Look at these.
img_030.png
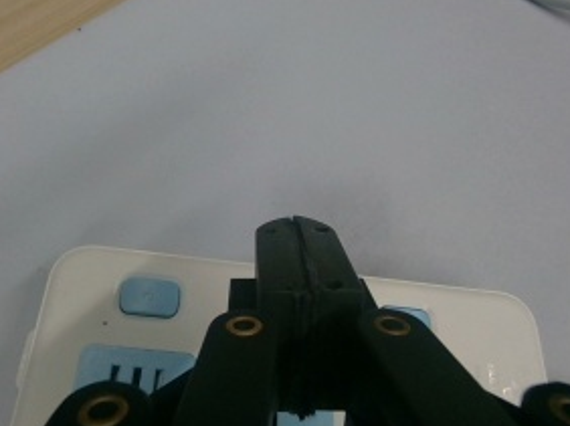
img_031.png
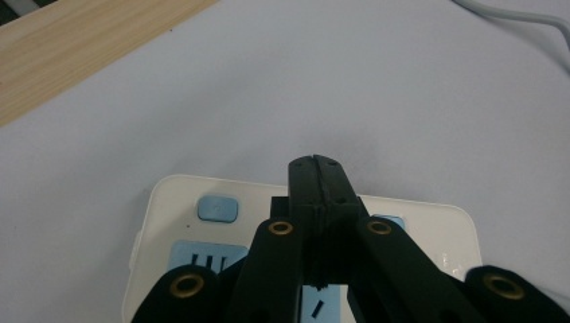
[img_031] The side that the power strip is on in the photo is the right.
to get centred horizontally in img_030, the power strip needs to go left.
